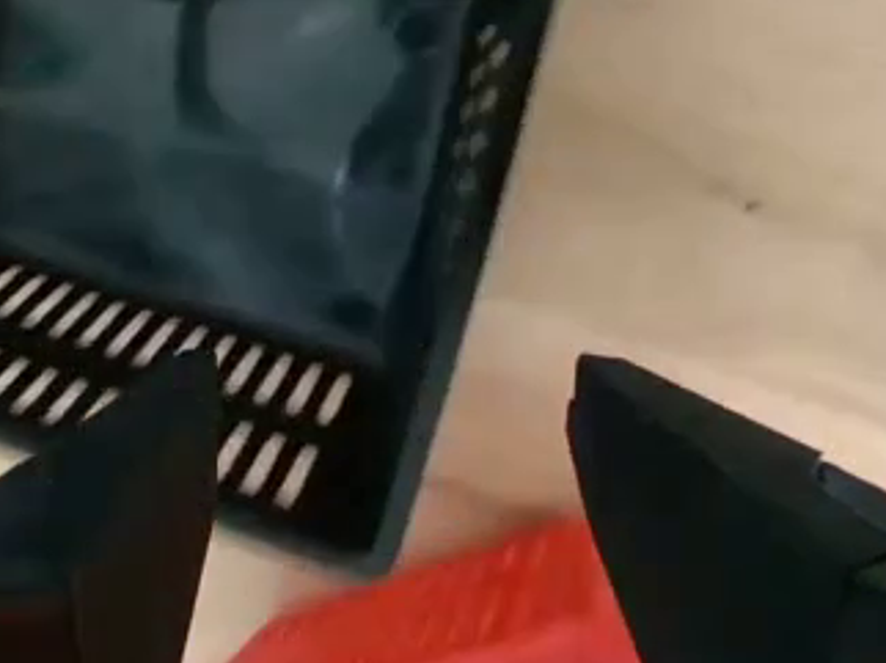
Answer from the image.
Question: lateral offset of the black basket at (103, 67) from the end effector's fingertips.
Answer: 2.4 in left

Question: remaining end effector advance to the black basket?
Answer: about 4.2 in

Question: For pointing straight at the black basket, is the needed shift up or down in the camera frame?
Answer: up

